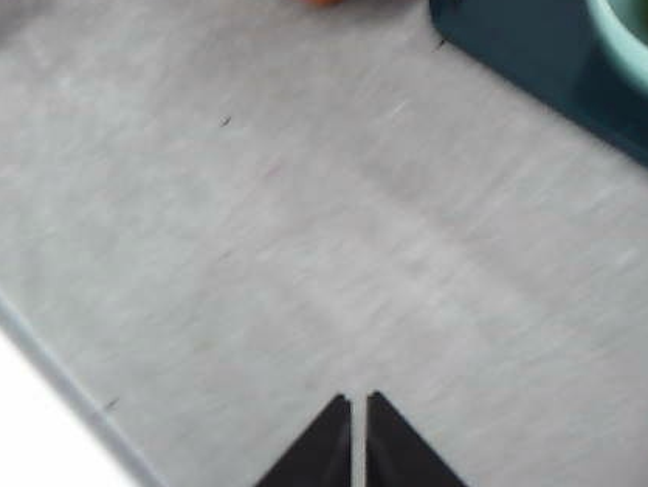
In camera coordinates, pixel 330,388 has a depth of 32.0 centimetres.
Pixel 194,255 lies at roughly 36.4 centimetres from the camera.
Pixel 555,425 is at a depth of 28.8 centimetres.
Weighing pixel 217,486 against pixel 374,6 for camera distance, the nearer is pixel 217,486.
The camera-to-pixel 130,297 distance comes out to 36.7 centimetres.
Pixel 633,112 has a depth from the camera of 32.0 centimetres.
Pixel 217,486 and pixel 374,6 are 25.9 centimetres apart.
